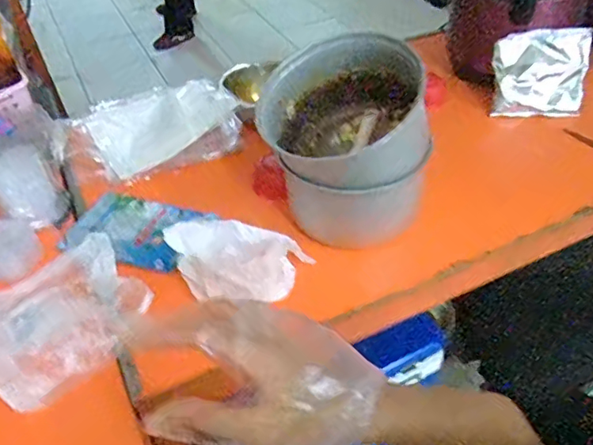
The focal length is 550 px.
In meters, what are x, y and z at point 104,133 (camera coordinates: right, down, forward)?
(-0.360, -0.167, 1.104)

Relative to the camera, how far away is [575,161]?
1.111 meters

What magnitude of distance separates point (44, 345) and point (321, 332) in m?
0.495

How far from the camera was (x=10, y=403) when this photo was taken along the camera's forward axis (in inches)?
26.39

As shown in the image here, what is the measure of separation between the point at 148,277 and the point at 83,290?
8.8 cm

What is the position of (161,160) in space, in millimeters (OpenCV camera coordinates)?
(-235, -107, 1010)

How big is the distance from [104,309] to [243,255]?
7.99 inches

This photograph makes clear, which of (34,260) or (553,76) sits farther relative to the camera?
(553,76)

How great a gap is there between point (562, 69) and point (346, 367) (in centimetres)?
87.6

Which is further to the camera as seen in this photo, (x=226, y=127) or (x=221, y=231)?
(x=226, y=127)

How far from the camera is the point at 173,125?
1.046 meters

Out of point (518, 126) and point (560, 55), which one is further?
point (518, 126)

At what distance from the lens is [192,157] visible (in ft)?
3.384

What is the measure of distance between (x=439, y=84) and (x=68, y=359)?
0.907m

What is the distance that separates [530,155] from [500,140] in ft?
0.240

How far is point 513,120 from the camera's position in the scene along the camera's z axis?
111.8cm

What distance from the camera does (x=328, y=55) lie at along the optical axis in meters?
0.813

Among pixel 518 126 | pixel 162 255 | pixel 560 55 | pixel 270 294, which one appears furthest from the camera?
pixel 518 126

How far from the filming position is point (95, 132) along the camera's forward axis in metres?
1.109

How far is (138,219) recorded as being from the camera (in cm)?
89.9

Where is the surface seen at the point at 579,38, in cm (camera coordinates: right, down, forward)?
(51.7, -33.5, 98.0)

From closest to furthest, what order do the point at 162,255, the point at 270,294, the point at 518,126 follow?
the point at 270,294
the point at 162,255
the point at 518,126

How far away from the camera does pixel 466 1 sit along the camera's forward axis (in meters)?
1.102
